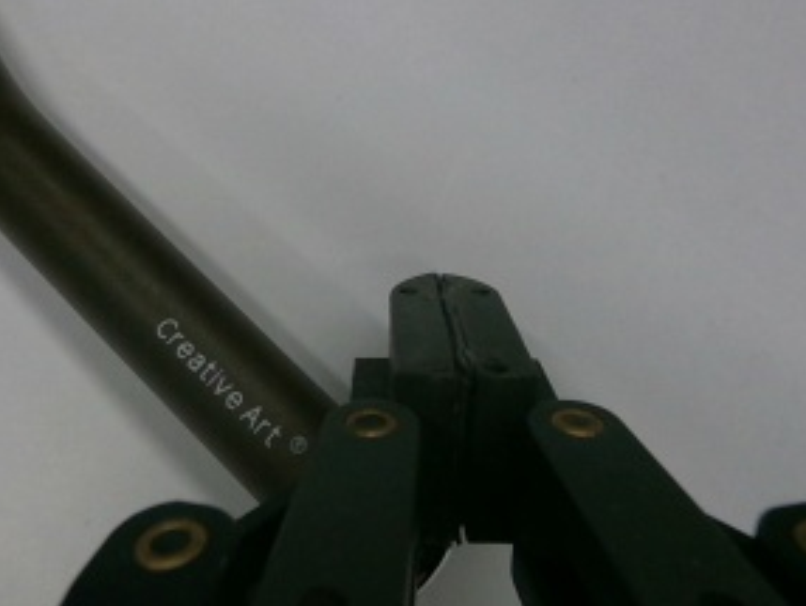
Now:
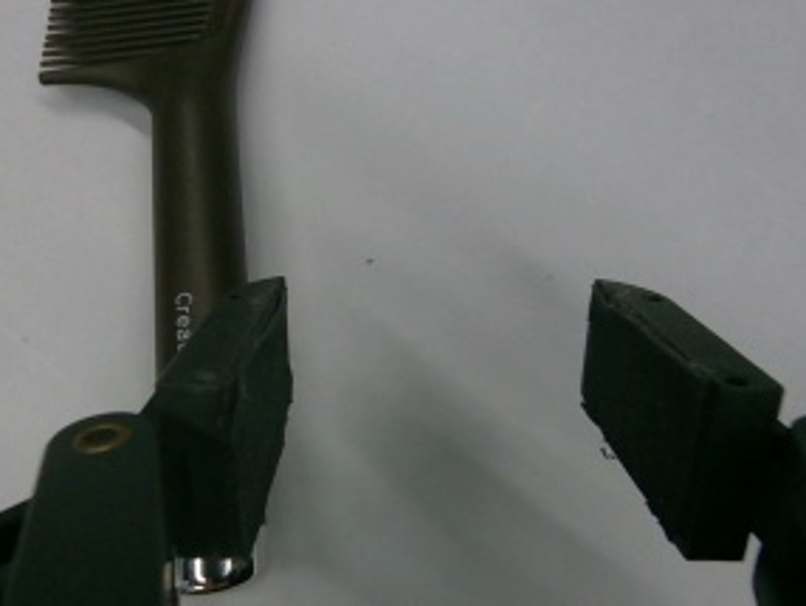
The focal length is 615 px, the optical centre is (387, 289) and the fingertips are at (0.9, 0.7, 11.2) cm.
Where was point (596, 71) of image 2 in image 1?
[531, 118]
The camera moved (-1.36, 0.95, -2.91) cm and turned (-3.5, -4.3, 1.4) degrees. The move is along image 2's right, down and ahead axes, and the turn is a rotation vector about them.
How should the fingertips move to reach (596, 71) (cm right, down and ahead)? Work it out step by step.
Same point in image 1: (531, 118)
Lens distortion: small
Without the rotation = (531, 118) rotated by (3.5, 4.3, -1.4) degrees = (579, 68)
Shift in x = 579 - 596 = -17 px
Pixels from centre = 579 - 387 = 192 px
Depth = (focal length · move right - pixels from centre · move ahead) / shift = (615 · (-1.36) - 192 · (-2.91)) / (-17) = (-836.4 - (-558.72)) / (-17) = -277.68 / (-17) = 16.3 cm
Right of the camera = (x - centre x) · depth / focal length = (596 - 387) · 16.3 / 615 = 5.5 cm
Down from the camera = (y - centre y) · depth / focal length = (71 - 289) · 16.3 / 615 = -5.8 cm
Offset = (right, down, depth) - fingertips = (5.5, -5.8, 16.3) - (0.9, 0.7, 11.2) = (4.6, -6.5, 5.1) cm
Between the fingers? no
